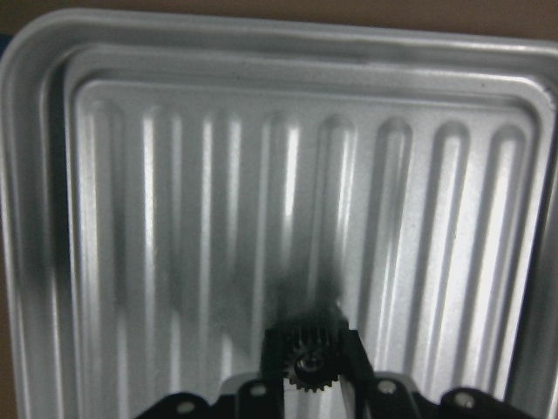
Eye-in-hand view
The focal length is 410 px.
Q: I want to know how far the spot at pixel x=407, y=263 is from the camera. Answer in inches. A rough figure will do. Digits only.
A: 6
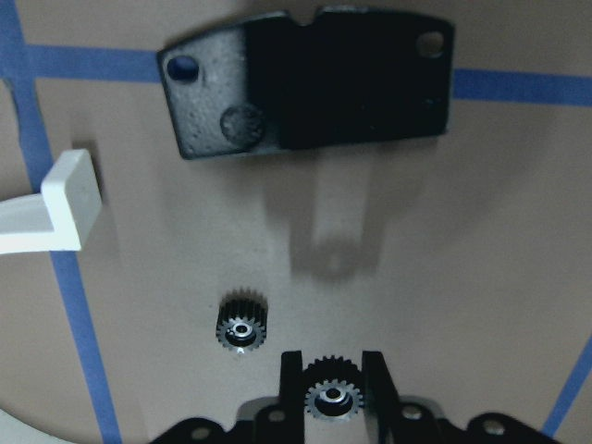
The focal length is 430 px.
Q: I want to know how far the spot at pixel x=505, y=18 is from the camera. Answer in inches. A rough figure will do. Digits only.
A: 5
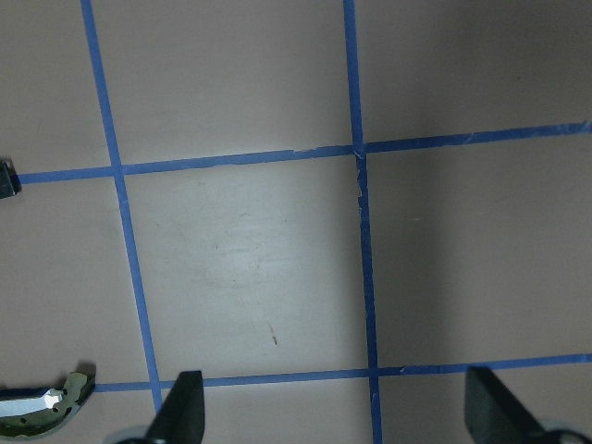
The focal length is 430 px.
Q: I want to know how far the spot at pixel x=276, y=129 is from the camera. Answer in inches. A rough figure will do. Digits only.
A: 16
